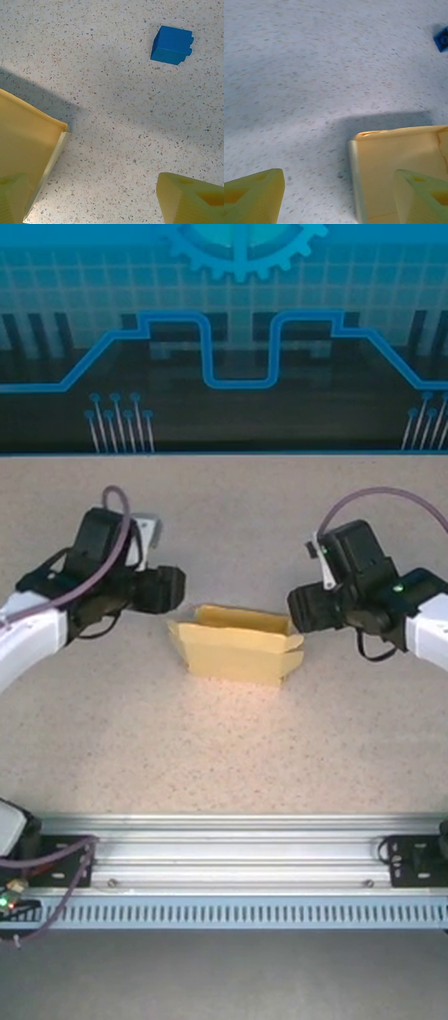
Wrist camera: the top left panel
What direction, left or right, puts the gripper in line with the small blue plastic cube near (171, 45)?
right
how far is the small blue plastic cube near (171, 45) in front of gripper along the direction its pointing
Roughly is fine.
17 centimetres
